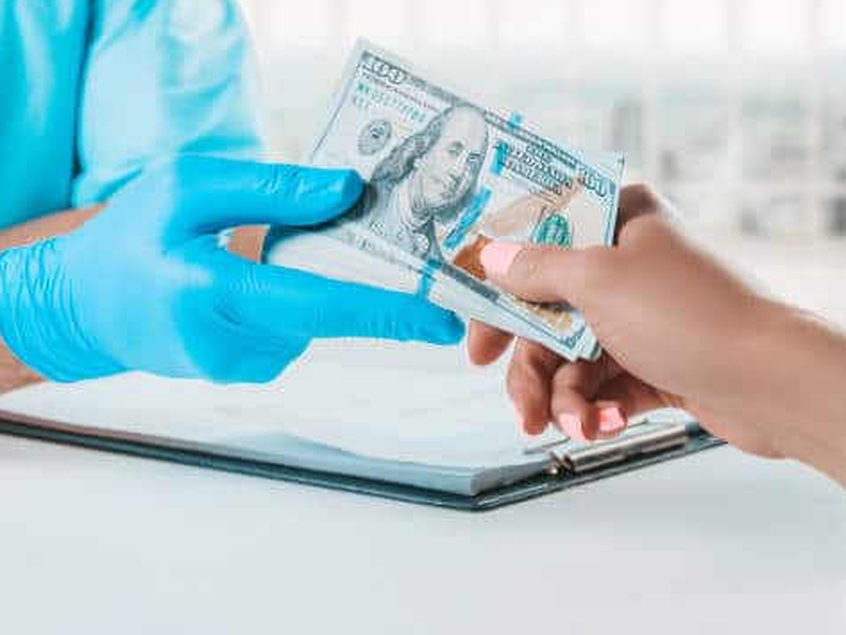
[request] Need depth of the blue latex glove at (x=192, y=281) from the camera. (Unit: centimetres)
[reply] 80.3 cm
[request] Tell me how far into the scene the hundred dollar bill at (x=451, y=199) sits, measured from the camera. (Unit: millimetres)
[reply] 793 mm
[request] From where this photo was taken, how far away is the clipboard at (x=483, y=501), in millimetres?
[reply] 754 mm
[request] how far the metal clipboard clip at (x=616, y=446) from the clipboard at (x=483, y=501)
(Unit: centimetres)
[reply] 9.2 cm
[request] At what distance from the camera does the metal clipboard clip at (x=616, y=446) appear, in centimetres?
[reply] 82.3 cm
